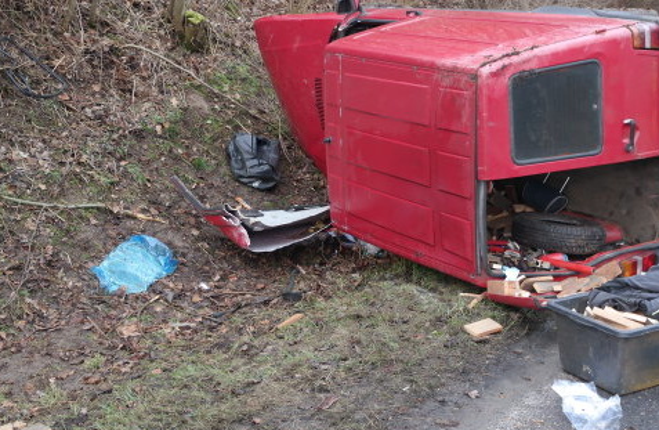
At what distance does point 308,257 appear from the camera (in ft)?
26.5

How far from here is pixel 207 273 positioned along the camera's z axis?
24.9 ft

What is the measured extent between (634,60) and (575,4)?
9649mm

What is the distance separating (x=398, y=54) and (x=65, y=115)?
350 cm

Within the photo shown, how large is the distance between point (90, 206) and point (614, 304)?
14.4 feet

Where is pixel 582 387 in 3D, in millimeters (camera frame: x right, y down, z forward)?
(1525, 1041, 5325)

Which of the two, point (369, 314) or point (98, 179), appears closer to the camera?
point (369, 314)

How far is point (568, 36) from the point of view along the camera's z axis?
6.18 m

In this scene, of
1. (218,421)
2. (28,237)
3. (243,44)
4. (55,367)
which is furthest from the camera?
(243,44)

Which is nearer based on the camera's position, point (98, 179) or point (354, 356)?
point (354, 356)

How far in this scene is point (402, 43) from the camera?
6848mm

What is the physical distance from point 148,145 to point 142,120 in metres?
0.35

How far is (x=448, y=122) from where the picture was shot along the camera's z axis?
20.2 ft

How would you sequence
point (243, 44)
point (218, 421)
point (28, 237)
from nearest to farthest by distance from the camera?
point (218, 421) → point (28, 237) → point (243, 44)

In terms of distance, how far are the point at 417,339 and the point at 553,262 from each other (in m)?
1.38

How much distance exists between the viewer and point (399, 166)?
264 inches

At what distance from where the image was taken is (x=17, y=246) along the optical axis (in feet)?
22.8

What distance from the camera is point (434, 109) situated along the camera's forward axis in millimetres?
6263

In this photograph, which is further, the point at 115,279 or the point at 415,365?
the point at 115,279

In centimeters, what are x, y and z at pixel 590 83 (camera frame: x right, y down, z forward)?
(185, -93, 618)

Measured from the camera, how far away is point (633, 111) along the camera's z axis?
631 cm

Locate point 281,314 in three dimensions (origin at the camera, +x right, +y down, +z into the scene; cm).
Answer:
(-37, 76, 685)

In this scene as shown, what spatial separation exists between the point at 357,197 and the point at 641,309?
261 centimetres
